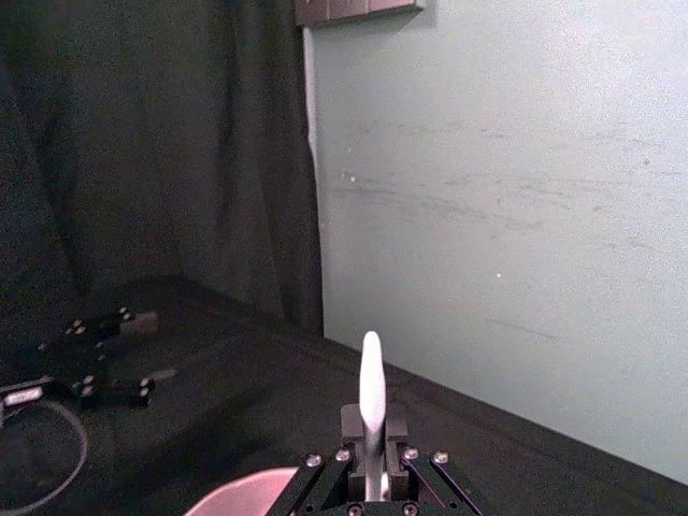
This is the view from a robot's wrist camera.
Q1. I need to know if the spot at (664, 347) is closer than 80cm to the camera.
A1. yes

Q2. please estimate depth for the dark curtain at (141, 141)
Tell me briefly.
A2. The dark curtain at (141, 141) sits about 78.0cm away.

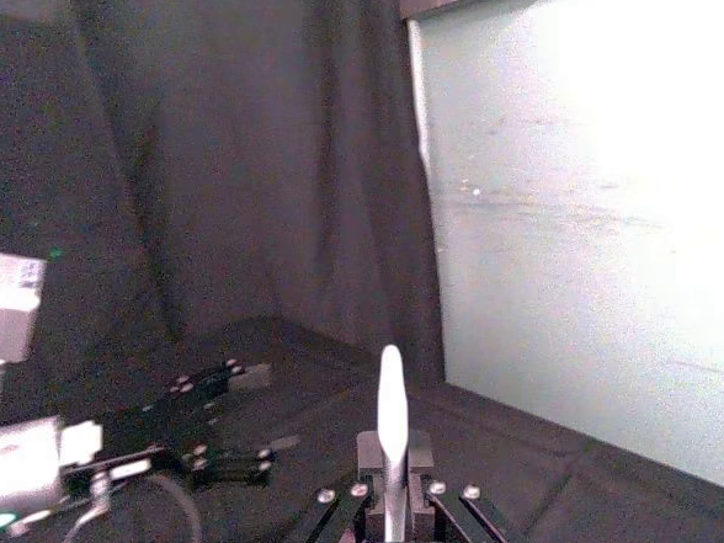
Q3. I need to know if the spoon at (392, 427) is closer than 30cm to the camera.
A3. yes

Q4. please estimate depth for the spot at (517, 516)
Tell me briefly.
A4. The spot at (517, 516) sits about 38.8cm away.

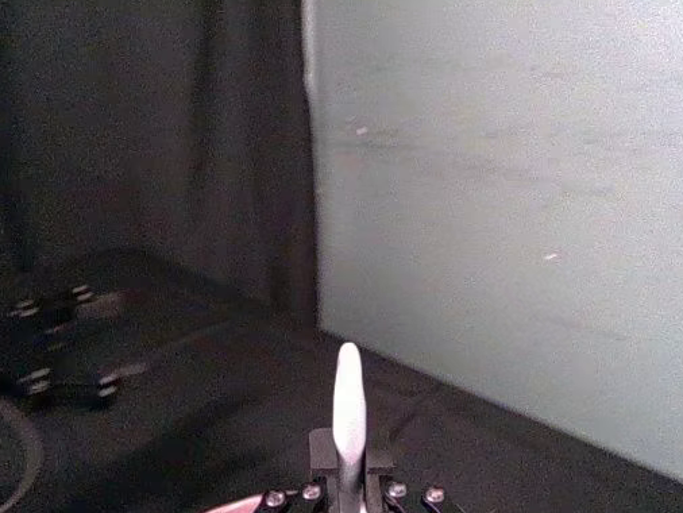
Q5. I need to know if the spot at (89, 72) is closer than 200cm to the camera.
A5. yes

Q6. please estimate depth for the spoon at (348, 423)
Tell me briefly.
A6. The spoon at (348, 423) sits about 15.0cm away.

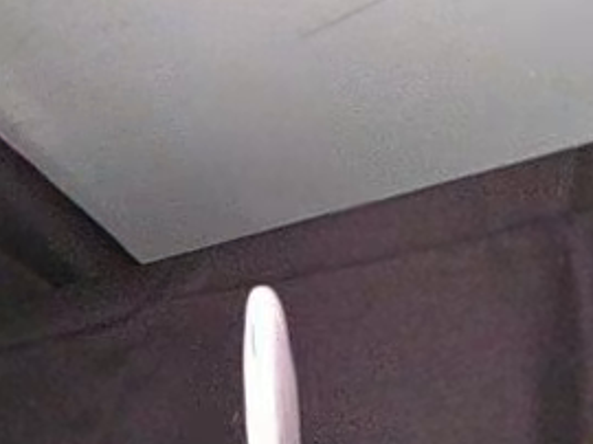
Q7. I need to know if the spot at (488, 392) is closer than 80cm to the camera.
A7. yes

Q8. please estimate depth for the spot at (409, 319)
Tell me briefly.
A8. The spot at (409, 319) sits about 39.7cm away.

